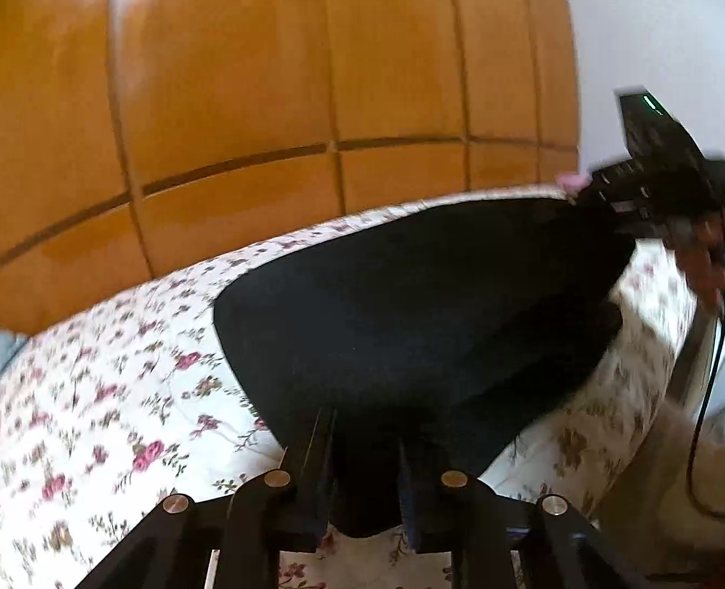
Tell me how far into the scene the wooden wardrobe at (262, 81) sits, measured from the camera. A rough figure will do. 50 cm
Find the depth of the flowered cover at (99, 380). A rough figure will do. 26 cm
How far does the camera sit from point (293, 177)? A rough figure will do. 60 cm
Who is nearer to the camera, point (603, 349) or point (397, 185)? point (603, 349)
From the flowered cover at (99, 380), how far is the wooden wardrobe at (262, 81)? A rough figure will do. 54 cm
Can you estimate how far point (214, 373) is from point (181, 312)? A rough figure will do. 16 cm
Determine whether point (214, 373) or point (283, 199) is closer to the camera. point (214, 373)
Looking at this photo, what's the depth of point (181, 312)? A rough figure will do. 37 cm
